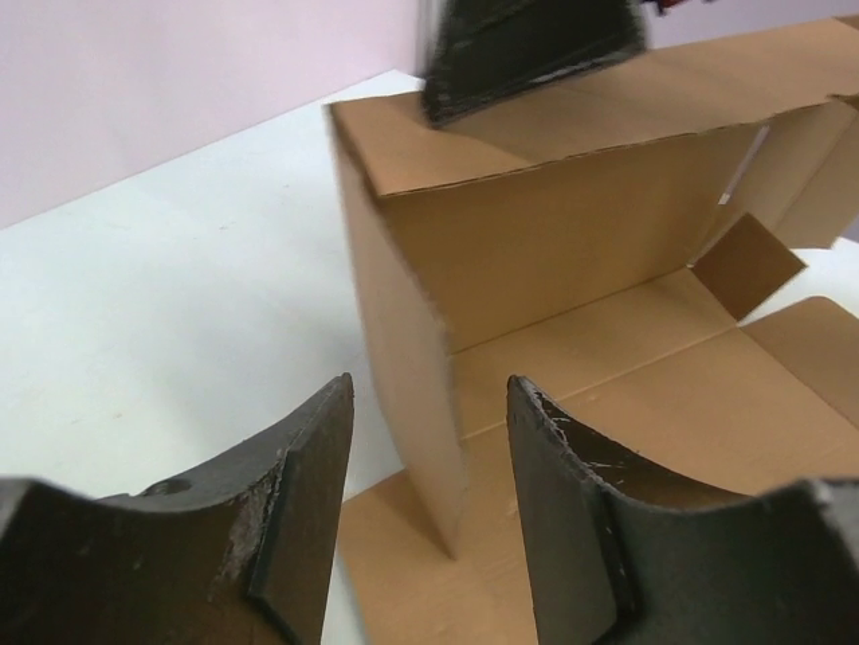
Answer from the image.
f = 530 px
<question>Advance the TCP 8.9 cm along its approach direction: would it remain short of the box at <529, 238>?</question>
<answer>Yes</answer>
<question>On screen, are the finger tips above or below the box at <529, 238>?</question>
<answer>Below</answer>
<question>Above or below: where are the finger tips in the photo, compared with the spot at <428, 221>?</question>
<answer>Below</answer>
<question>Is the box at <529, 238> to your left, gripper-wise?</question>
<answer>No</answer>
